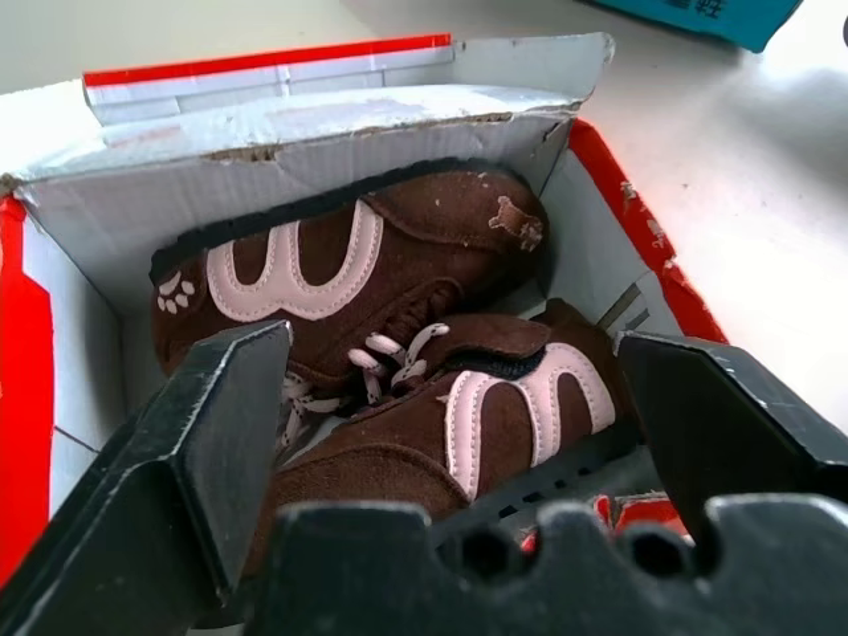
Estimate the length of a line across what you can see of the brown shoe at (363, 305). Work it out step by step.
Actual size: about 7.0 cm
Opposite edges: (302, 202), (400, 366)
Size in pixels = sqrt((400 - 302)^2 + (366 - 202)^2) = 191 px
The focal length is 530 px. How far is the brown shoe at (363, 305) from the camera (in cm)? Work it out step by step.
Distance from the camera = focal length * actual size / size in pixels = 530 * 7.0 / 191 = 19.4 cm
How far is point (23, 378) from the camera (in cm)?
13.5
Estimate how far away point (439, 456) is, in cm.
15.2
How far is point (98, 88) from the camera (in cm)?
19.6
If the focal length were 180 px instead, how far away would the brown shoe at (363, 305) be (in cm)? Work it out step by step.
Distance from the camera = focal length * actual size / size in pixels = 180 * 7.0 / 191 = 6.6 cm
